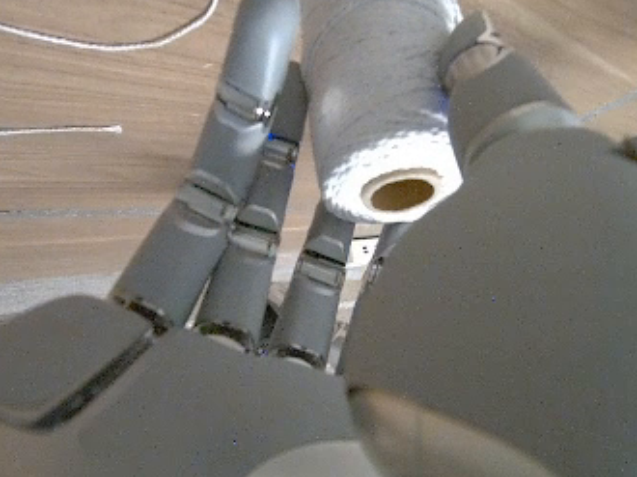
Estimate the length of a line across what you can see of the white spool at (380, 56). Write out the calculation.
Physical span ≈ 3.8 cm
Edges: (303, 61), (436, 53)
Span in pixels = √((436 − 303)² + (61 − 53)²) = 133 px
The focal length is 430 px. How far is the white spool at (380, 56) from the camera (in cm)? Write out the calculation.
Distance = focal length × physical span ÷ span in pixels = 430 × 3.8 ÷ 133 = 12.3 cm
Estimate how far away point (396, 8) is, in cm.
11.2
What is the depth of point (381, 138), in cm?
10.3
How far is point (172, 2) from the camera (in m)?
0.18
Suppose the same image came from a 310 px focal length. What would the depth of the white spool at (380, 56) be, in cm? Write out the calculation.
Distance = focal length × physical span ÷ span in pixels = 310 × 3.8 ÷ 133 = 8.9 cm
